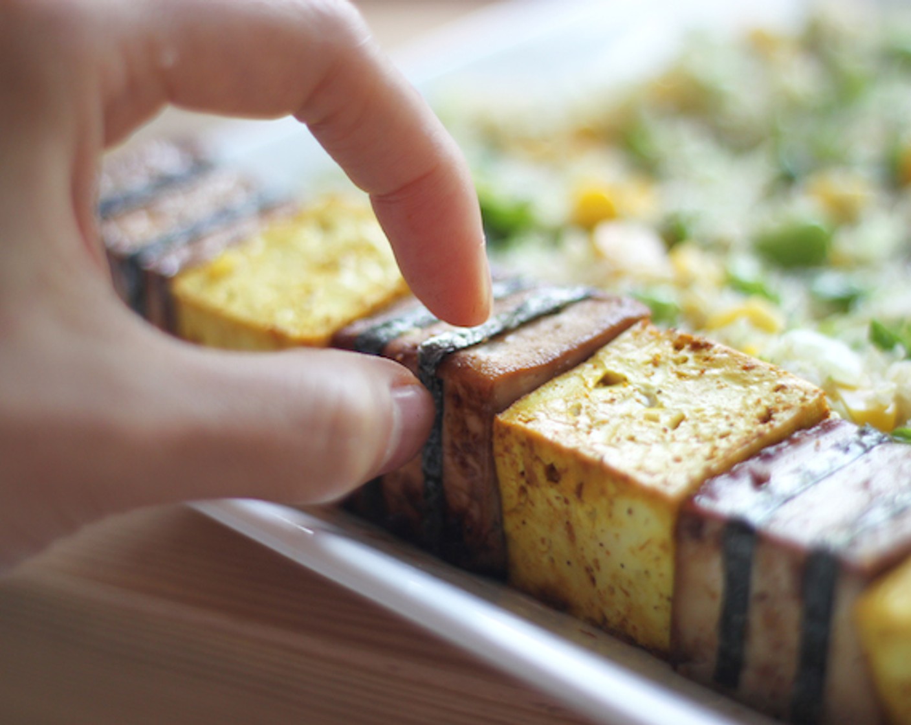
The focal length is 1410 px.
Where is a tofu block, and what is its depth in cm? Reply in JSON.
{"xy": [631, 467], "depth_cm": 18.2}
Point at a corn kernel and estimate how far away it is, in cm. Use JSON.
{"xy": [750, 314], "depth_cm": 23.8}
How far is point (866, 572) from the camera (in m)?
0.164
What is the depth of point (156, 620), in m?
0.213
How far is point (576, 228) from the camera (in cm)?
30.5
